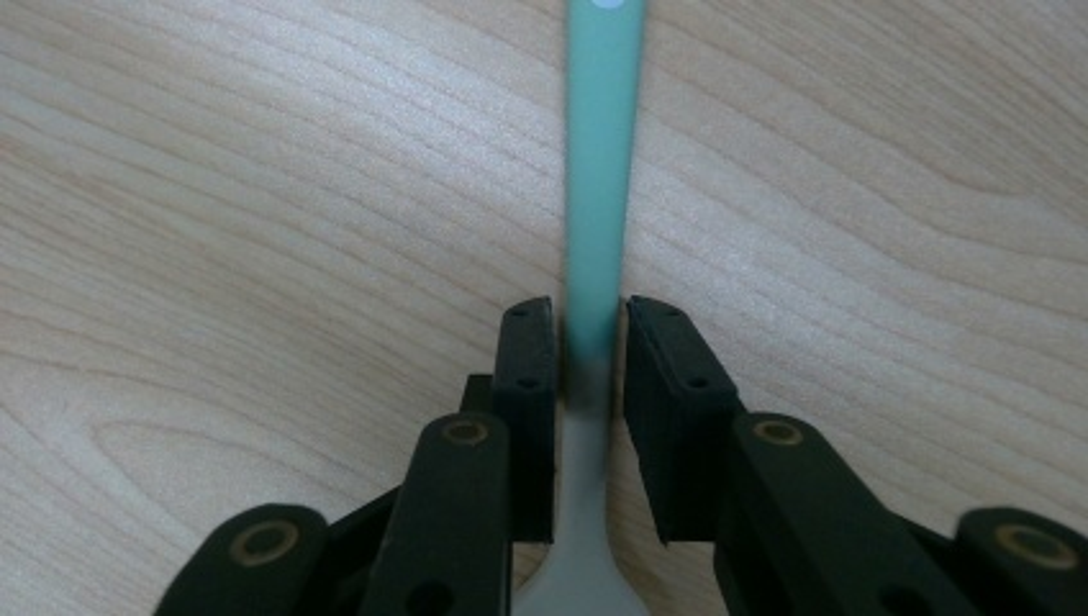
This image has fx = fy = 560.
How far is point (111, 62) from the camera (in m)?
0.110
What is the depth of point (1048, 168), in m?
0.110
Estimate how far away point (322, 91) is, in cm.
11.0
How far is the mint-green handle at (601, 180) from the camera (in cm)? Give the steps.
Actual size: about 1.1 cm
Endpoints: (568, 180), (627, 180)
Size in the image = 627 - 568 = 59 px
Distance = focal length * actual size / size in the image = 560 * 1.1 / 59 = 10.4 cm
